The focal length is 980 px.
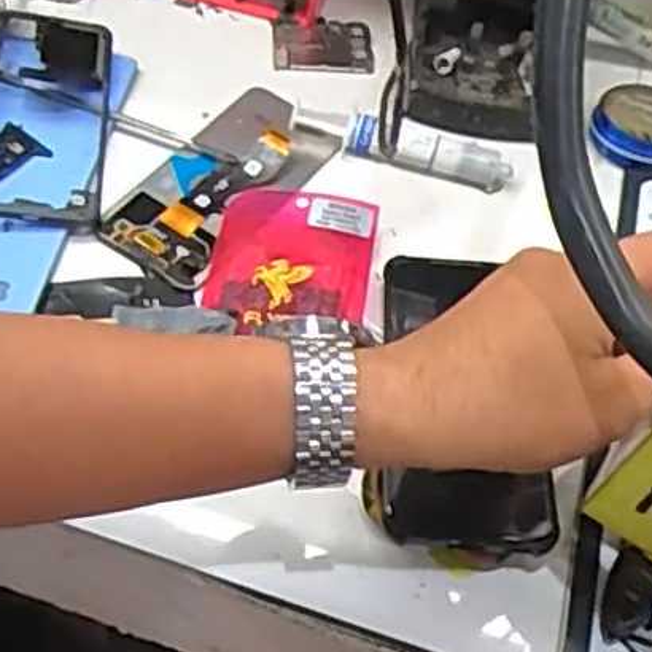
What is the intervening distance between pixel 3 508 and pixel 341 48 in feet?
1.30

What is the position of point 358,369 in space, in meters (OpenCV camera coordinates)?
(0.011, 0.015, 0.343)

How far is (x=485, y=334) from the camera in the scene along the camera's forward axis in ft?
1.12

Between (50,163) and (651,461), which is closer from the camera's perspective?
(651,461)

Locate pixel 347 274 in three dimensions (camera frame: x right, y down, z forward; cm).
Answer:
(1.1, -2.8, 52.5)

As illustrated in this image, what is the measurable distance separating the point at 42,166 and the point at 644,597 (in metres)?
0.38

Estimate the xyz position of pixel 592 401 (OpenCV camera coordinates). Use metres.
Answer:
(0.091, 0.026, 0.343)

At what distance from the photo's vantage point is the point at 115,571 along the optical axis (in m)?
0.46

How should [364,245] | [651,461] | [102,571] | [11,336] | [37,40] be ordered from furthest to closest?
[37,40]
[364,245]
[102,571]
[651,461]
[11,336]

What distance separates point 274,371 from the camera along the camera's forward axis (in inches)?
13.28

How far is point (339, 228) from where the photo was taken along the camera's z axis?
1.745ft

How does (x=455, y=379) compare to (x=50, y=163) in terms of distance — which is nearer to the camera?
(x=455, y=379)

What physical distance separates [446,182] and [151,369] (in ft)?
0.97

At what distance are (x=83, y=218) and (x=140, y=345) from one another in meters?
0.21

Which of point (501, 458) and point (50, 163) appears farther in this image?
point (50, 163)

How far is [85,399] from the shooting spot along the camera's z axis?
330mm

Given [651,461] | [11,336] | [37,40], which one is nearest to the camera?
[11,336]

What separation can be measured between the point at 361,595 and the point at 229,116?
0.980 feet

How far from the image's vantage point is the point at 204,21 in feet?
2.14

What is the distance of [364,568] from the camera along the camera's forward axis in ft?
1.45

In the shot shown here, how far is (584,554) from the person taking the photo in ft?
1.50

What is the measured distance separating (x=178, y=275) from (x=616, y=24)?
0.32 meters

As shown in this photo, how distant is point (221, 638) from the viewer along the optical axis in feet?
1.59
